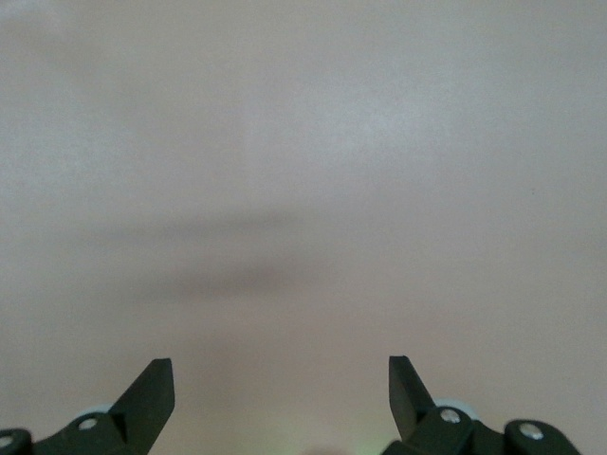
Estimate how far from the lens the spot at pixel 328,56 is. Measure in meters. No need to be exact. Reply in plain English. The depth of the spot at pixel 328,56 is 0.58 m.
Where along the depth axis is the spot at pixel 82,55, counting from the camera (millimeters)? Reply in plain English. The z-distance from the camera to the spot at pixel 82,55 is 591 mm.
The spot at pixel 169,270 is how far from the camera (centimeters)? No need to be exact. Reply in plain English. In camera coordinates, the spot at pixel 169,270 has a depth of 65 cm.
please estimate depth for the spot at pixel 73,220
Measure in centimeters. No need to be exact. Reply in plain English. The distance from the camera to the spot at pixel 73,220 is 64 cm.
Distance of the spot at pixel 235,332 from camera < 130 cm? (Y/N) Y
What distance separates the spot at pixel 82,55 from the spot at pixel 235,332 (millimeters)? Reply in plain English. The actual distance between the spot at pixel 82,55 and the spot at pixel 235,332 is close to 533 mm.
